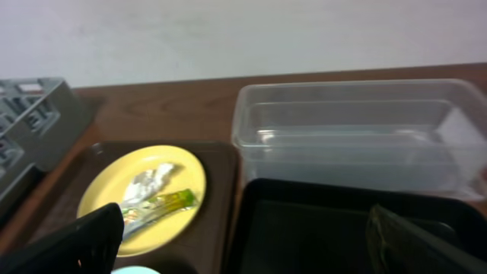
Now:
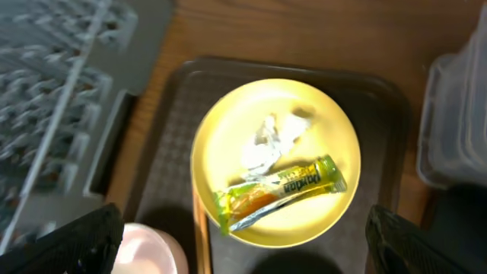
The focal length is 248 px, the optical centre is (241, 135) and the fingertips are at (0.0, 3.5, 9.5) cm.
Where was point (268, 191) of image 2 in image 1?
[139, 214]
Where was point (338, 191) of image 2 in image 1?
[191, 206]
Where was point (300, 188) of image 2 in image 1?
[163, 207]
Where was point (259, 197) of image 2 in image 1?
[132, 218]
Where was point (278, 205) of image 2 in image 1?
[146, 222]
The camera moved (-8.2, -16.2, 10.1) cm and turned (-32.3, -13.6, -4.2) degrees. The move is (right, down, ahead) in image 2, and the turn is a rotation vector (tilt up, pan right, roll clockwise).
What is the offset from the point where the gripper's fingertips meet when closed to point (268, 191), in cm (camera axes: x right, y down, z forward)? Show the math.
Match in image 1: (139, 214)
Lens distortion: small
Corrected for the turn = (139, 214) rotated by (32.3, 13.6, 4.2) degrees = (205, 64)
Parallax in y = 64 - 191 = -127 px
Pixels from centre = 64 - 135 = -71 px
Depth = (focal length * move down - pixels from centre * move ahead) / parallax = (248 * (-16.2) - (-71) * 10.1) / (-127) = (-4017.6 - (-717.1)) / (-127) = -3300.5 / (-127) = 26.0 cm
Right of the camera = (x - centre x) * depth / focal length = (268 - 241) * 26.0 / 248 = 2.8 cm
Down from the camera = (y - centre y) * depth / focal length = (191 - 135) * 26.0 / 248 = 5.9 cm
Offset = (right, down, depth) - fingertips = (2.8, 5.9, 26.0) - (0.0, 3.5, 9.5) = (2.8, 2.4, 16.5) cm
Between the fingers? no
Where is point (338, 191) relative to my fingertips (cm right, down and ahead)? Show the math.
Match in image 1: (191, 206)
Lens distortion: small
Corrected for the turn = (191, 206) rotated by (32.3, 13.6, 4.2) degrees = (252, 60)
Parallax in y = 60 - 191 = -131 px
Pixels from centre = 60 - 135 = -75 px
Depth = (focal length * move down - pixels from centre * move ahead) / parallax = (248 * (-16.2) - (-75) * 10.1) / (-131) = (-4017.6 - (-757.5)) / (-131) = -3260.1 / (-131) = 24.9 cm
Right of the camera ~ 9.9 cm
Down from the camera ~ 5.6 cm
Offset = (right, down, depth) - fingertips = (9.9, 5.6, 24.9) - (0.0, 3.5, 9.5) = (9.9, 2.1, 15.4) cm
Between the fingers? no
